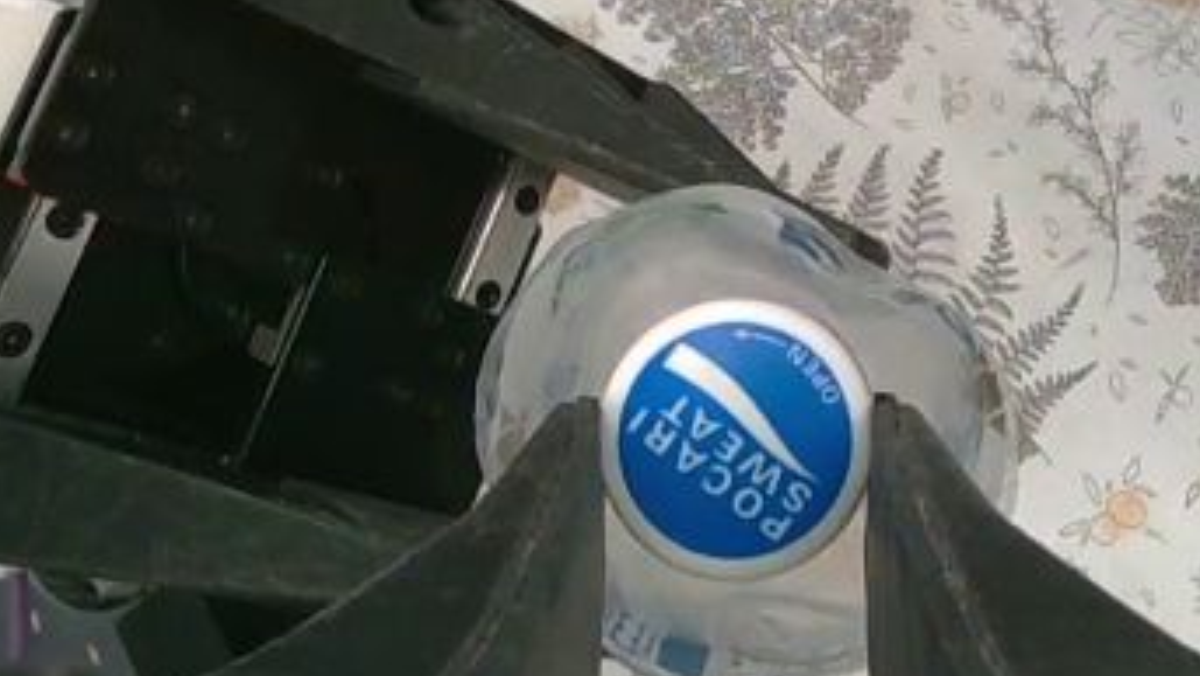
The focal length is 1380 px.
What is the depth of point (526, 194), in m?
0.27
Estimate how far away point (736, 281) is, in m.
0.17
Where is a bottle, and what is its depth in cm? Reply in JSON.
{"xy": [736, 341], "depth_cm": 14.5}
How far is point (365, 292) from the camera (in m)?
0.24
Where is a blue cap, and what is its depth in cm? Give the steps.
Location: (736, 411)
Edge pixels: (736, 302), (736, 576)
Size in pixels = 576 - 302 = 274 px
Physical size ~ 2.8 cm
Depth = focal length * physical size / size in pixels = 1380 * 2.8 / 274 = 14.1 cm
